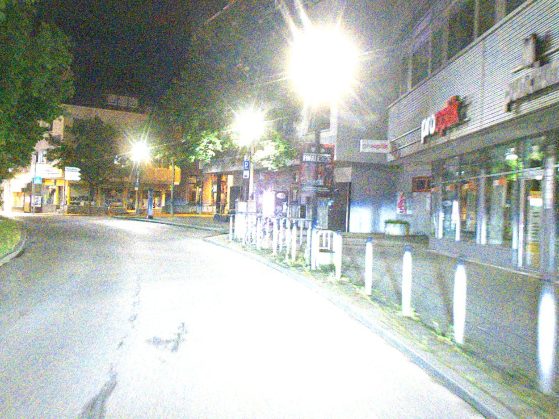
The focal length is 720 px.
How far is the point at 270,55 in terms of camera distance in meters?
32.8

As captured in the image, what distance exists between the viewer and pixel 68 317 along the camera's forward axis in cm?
942

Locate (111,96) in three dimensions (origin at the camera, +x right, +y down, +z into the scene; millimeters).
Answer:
(-16225, -10421, 68912)

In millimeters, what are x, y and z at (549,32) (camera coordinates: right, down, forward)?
(4504, -2810, 12161)

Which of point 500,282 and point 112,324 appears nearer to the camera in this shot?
point 112,324

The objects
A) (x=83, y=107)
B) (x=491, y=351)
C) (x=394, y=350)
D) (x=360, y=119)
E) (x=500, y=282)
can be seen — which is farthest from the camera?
(x=83, y=107)

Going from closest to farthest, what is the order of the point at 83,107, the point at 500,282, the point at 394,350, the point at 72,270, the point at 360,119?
the point at 394,350 → the point at 500,282 → the point at 72,270 → the point at 360,119 → the point at 83,107

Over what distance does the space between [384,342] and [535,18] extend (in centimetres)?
733

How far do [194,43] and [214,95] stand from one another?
563cm

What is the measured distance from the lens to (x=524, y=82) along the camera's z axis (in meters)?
12.8

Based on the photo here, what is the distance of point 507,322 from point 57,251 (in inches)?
580

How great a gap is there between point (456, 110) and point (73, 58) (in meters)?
12.5

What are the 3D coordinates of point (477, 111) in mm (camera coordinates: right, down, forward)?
(4336, -2051, 16022)

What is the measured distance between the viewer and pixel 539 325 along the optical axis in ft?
29.5

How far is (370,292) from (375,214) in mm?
24051

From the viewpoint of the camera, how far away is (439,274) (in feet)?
49.3

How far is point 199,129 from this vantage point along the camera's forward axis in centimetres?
3514

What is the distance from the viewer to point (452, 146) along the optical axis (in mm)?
20155

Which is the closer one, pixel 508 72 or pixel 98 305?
pixel 98 305

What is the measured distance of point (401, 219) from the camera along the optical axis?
3370cm

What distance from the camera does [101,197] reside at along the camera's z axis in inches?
2735

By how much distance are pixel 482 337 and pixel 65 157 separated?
5827 cm

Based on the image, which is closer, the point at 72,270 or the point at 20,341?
the point at 20,341
